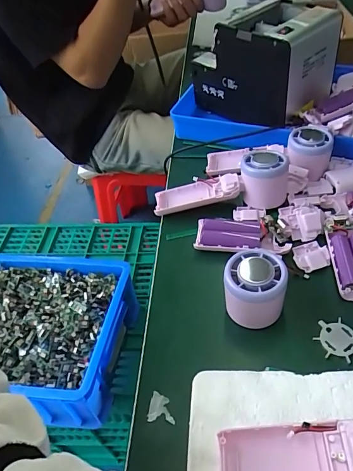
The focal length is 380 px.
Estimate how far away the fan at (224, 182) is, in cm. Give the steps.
Edge pixels: (155, 195), (287, 176)
True size ≈ 16.6 cm
Size in pixels = √((287 - 155)² + (195 - 176)²) = 133 px
Depth = focal length × true size / size in pixels = 380 × 16.6 / 133 = 47.4 cm
